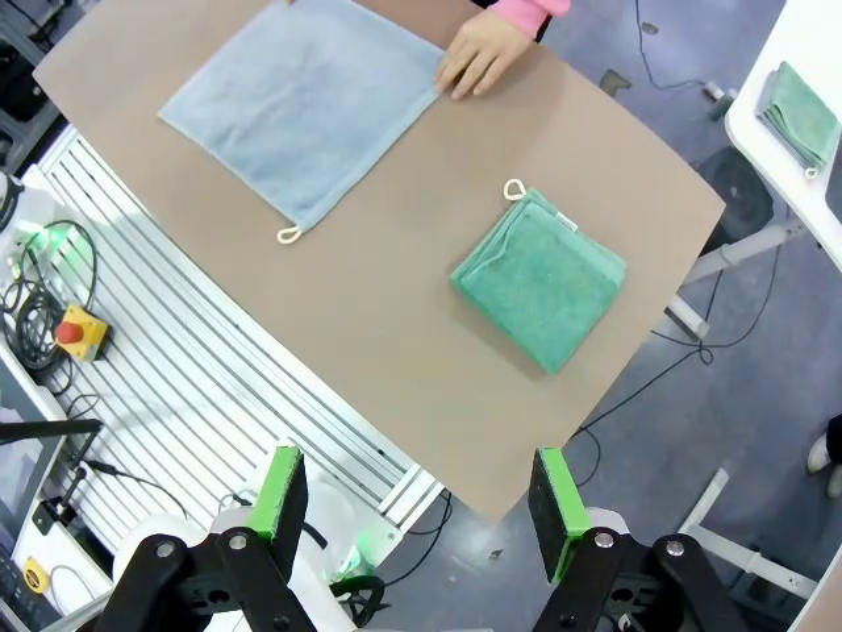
Edge to edge, the green towel at pixel (542, 279) spans 18 cm.
